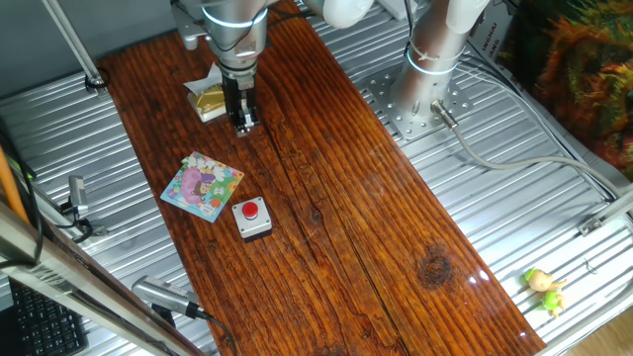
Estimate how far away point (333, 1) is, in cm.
63.8
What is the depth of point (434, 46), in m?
1.013
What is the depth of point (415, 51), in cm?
106.2
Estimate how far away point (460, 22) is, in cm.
94.0
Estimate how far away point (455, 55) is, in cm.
104.5
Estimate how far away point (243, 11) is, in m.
0.670
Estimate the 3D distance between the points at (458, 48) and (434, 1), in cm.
14.2
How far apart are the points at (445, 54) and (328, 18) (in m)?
0.458
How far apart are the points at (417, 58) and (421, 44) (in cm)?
4.6
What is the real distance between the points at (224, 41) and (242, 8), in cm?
7.0
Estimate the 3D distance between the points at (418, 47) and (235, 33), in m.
0.503
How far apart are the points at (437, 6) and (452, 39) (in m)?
0.088
